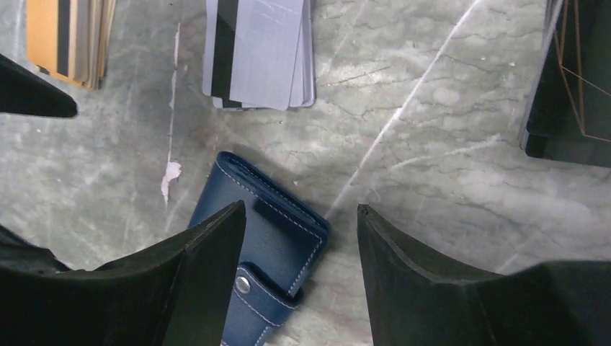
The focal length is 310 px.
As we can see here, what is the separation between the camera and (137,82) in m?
0.203

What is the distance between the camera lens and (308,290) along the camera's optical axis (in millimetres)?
177

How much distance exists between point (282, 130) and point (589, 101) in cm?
12.4

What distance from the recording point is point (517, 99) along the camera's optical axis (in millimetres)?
121

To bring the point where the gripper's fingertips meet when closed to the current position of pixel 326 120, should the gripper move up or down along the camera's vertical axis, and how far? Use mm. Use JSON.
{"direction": "up", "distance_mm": 44}

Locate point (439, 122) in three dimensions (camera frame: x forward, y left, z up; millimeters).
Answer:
(133, -55, 21)

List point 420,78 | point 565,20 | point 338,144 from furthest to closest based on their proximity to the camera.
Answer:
point 338,144
point 420,78
point 565,20

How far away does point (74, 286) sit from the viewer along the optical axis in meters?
0.043

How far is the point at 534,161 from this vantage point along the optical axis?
0.122 meters

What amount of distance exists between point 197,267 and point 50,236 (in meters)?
0.289

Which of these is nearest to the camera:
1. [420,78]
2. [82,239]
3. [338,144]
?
[420,78]

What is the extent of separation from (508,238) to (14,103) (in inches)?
9.97

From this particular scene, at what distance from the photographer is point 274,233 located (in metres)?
0.159

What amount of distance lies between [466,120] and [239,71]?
0.359 feet

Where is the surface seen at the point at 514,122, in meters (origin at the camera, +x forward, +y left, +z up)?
(0.122, -0.080, 0.019)

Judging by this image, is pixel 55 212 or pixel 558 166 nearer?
pixel 558 166

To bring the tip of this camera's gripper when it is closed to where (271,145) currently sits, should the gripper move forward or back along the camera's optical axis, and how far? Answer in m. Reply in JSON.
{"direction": "forward", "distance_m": 0.020}

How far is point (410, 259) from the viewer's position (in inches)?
3.16

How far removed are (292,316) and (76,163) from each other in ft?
0.685

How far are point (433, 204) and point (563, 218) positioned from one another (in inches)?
1.90

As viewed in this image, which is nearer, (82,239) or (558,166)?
(558,166)

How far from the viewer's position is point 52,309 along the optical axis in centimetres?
4.4

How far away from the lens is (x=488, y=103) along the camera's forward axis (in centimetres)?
12.5

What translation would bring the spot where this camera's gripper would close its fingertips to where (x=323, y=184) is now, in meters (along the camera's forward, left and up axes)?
(0.012, -0.012, 0.012)

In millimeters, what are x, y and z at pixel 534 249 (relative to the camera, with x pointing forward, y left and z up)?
(127, -92, -32)

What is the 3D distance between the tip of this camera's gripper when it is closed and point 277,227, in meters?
0.017

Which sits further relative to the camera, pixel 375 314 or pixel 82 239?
pixel 82 239
